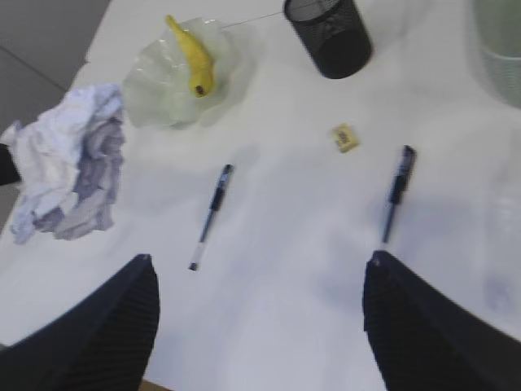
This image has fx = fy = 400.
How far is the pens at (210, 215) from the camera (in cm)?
53.5
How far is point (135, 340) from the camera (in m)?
0.100
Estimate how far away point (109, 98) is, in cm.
23.4
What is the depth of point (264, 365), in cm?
41.7
